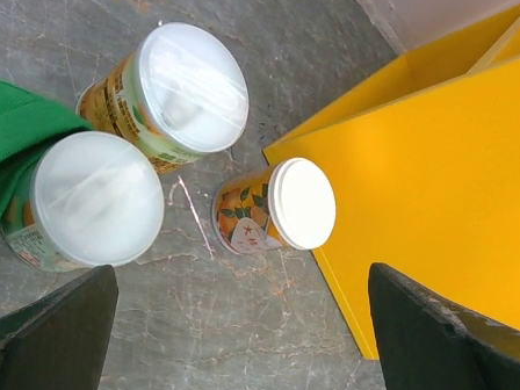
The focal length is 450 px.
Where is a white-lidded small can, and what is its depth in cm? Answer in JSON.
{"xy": [174, 98], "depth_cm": 24.0}
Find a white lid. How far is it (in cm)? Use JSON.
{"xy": [96, 193], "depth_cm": 22.0}
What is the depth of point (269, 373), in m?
0.37
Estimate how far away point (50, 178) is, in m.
0.21
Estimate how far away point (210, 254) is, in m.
0.35
